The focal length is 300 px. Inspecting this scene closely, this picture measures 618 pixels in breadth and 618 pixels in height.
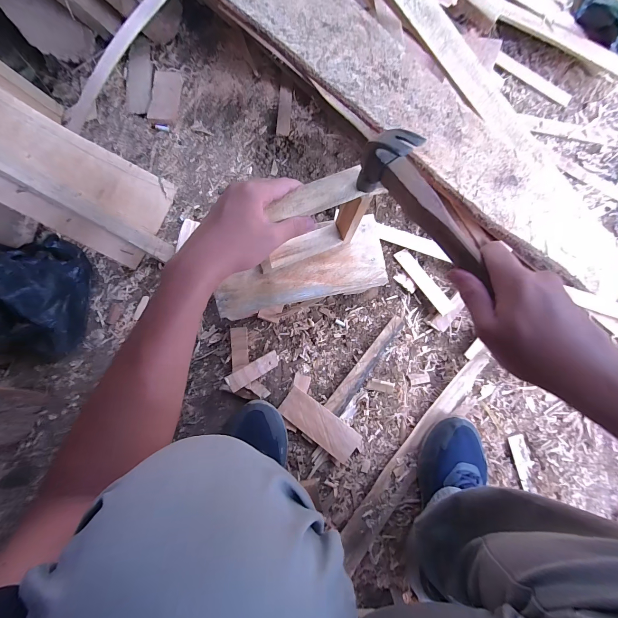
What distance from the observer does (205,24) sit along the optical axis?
2.075 feet

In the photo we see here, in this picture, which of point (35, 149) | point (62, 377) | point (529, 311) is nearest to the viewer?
point (529, 311)

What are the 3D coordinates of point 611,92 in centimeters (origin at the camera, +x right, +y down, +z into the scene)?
(61.5, -44.0, 60.6)

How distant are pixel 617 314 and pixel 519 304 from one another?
1.887ft

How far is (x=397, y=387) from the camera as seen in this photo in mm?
567

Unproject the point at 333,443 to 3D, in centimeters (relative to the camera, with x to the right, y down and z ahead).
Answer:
(4.5, 24.2, 53.4)

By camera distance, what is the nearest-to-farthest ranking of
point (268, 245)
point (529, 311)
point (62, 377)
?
point (529, 311) < point (268, 245) < point (62, 377)

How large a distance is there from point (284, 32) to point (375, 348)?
21.74 inches

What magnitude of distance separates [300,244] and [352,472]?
420mm

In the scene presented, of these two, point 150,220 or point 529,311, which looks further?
point 150,220

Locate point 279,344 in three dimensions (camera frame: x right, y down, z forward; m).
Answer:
(-0.056, 0.069, 0.574)

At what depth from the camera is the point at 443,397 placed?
55.5cm

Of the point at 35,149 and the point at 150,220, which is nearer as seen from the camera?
the point at 35,149

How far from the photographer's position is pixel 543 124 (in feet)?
2.012

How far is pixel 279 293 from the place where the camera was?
47.0 centimetres

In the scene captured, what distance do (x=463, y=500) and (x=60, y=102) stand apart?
0.980 m

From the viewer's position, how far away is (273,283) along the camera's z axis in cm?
46.5

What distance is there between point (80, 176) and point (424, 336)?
64.7 centimetres

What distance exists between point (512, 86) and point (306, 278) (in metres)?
0.610

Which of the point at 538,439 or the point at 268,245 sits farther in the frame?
the point at 538,439

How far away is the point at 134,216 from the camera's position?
1.775 feet

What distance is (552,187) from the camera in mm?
537

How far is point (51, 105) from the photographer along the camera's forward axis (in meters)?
0.577
